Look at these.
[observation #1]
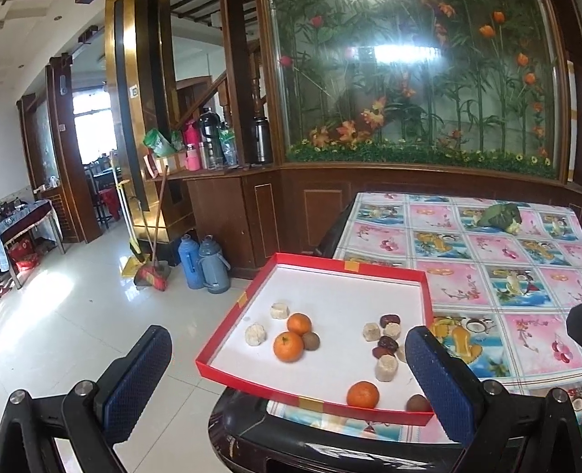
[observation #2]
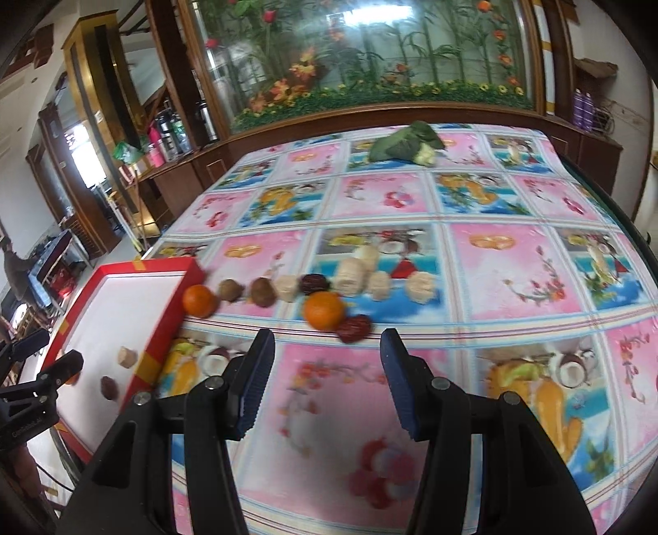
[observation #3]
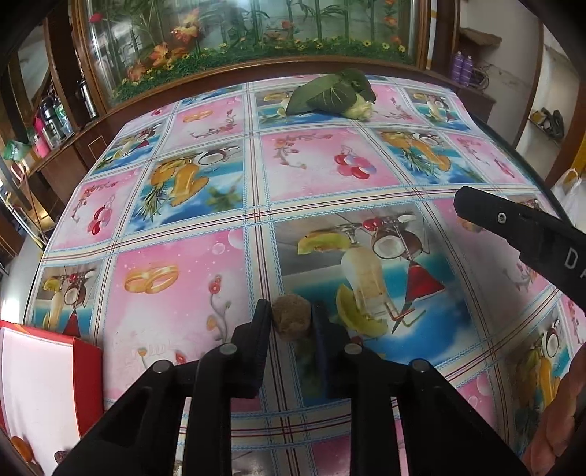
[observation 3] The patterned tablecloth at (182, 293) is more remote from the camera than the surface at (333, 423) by 48 mm.
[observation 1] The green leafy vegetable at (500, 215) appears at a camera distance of 574 mm.
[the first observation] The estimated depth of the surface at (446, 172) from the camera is 1288 mm.
